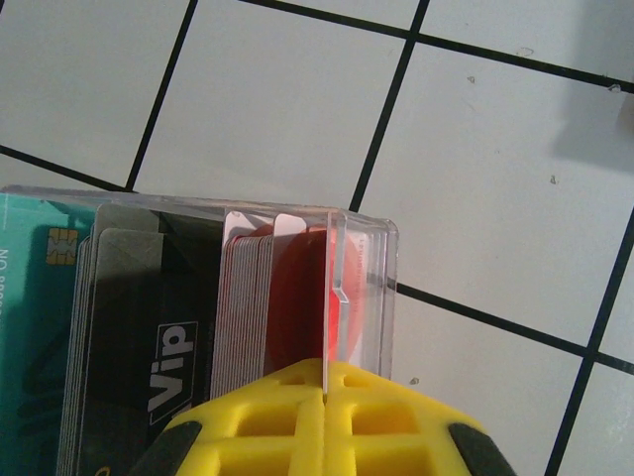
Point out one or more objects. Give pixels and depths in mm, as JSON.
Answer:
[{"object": "red-white cards", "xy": [296, 297], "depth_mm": 111}]

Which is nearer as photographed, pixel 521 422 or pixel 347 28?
pixel 521 422

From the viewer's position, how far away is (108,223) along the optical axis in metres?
0.107

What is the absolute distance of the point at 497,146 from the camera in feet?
0.500

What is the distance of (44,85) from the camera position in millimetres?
187

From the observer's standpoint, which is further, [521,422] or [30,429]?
[521,422]

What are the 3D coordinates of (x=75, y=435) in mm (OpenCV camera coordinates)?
(-62, 51, 101)

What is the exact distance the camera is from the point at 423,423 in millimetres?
64

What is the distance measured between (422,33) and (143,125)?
0.420 feet

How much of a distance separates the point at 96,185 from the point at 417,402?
6.71 inches

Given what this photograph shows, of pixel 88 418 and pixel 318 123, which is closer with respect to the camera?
pixel 88 418

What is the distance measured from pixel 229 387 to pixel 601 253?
5.50 inches

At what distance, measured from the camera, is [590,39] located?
0.149 m

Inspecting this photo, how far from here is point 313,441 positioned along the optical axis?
2.33 inches

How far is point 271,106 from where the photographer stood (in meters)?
0.168

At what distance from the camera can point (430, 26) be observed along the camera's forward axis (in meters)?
0.159

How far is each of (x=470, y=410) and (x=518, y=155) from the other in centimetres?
10.0

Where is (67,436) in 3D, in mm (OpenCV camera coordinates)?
(-65, 52, 102)
